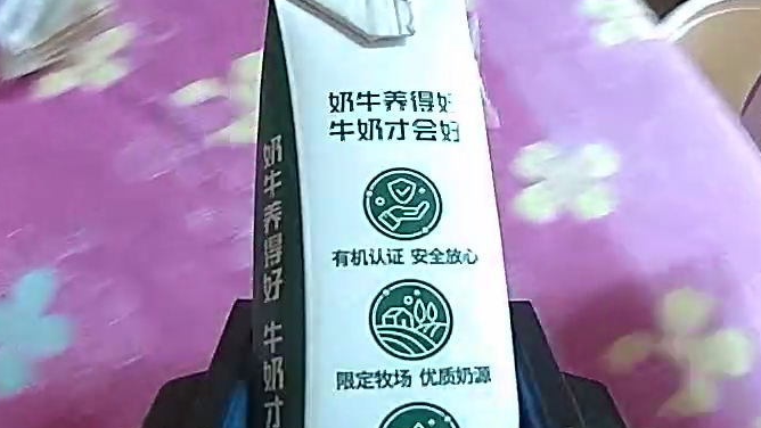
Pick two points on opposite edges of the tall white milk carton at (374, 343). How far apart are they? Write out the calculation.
Real size ≈ 3.5 cm
Edges: (256, 351), (511, 334)
Apparent size = √((511 − 256)² + (351 − 334)²) = 256 px
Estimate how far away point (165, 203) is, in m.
0.223
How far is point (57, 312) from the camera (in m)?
0.198
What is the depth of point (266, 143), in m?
0.107
